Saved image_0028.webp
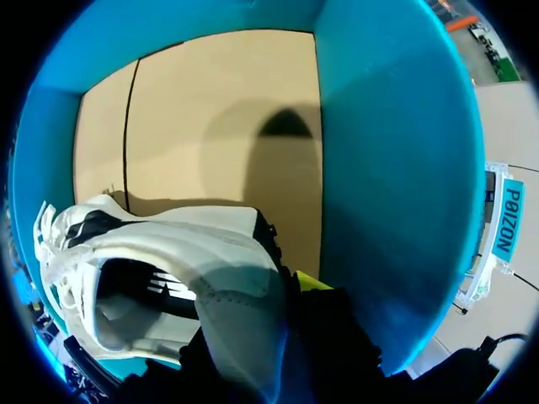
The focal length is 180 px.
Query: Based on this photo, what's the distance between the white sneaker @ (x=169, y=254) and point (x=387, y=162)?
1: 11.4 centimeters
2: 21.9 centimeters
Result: 1
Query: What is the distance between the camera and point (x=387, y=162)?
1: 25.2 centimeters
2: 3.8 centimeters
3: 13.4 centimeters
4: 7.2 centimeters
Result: 4
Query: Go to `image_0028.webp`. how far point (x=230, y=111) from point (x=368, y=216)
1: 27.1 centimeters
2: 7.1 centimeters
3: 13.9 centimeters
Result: 3
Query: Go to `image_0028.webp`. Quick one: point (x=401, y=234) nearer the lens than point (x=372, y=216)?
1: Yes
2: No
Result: 1
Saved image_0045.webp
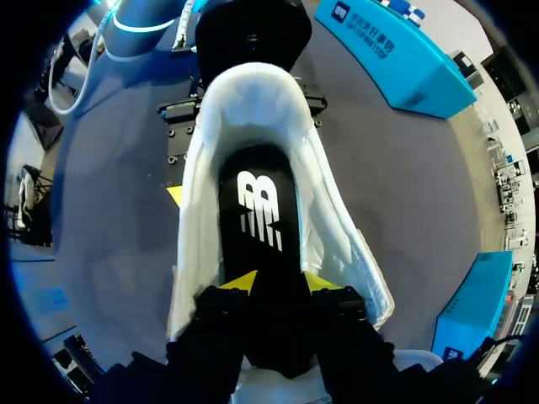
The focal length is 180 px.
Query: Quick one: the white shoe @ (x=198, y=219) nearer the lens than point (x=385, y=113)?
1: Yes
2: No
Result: 1
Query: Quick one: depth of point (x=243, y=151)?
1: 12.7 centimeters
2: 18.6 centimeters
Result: 1
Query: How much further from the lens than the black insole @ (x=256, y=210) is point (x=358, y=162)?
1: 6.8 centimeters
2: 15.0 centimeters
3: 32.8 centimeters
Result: 1
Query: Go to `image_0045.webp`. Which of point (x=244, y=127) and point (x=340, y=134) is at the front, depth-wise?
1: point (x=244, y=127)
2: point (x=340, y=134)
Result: 1
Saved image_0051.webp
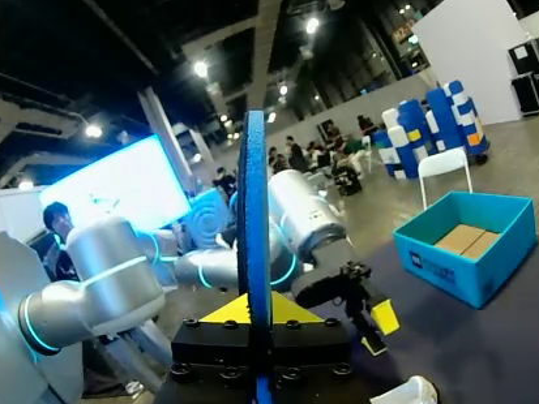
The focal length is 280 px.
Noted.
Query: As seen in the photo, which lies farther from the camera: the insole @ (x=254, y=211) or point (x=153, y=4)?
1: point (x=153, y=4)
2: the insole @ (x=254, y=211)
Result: 1
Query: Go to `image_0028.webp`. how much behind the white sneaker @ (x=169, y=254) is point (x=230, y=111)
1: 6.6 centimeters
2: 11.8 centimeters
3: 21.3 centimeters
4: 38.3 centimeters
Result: 1
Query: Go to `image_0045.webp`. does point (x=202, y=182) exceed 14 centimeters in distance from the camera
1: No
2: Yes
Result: 1
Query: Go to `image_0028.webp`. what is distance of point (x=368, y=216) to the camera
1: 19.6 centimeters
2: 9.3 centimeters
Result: 2
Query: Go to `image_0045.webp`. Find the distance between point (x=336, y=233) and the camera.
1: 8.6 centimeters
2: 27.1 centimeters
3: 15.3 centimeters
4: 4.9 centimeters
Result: 1
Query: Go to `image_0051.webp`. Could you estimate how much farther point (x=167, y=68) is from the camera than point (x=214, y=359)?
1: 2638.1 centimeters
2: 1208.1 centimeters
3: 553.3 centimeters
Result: 3
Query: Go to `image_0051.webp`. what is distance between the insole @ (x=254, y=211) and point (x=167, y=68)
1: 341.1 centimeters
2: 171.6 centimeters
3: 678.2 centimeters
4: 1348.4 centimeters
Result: 3
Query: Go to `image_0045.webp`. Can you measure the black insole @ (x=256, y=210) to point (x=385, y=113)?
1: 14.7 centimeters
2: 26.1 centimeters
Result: 2
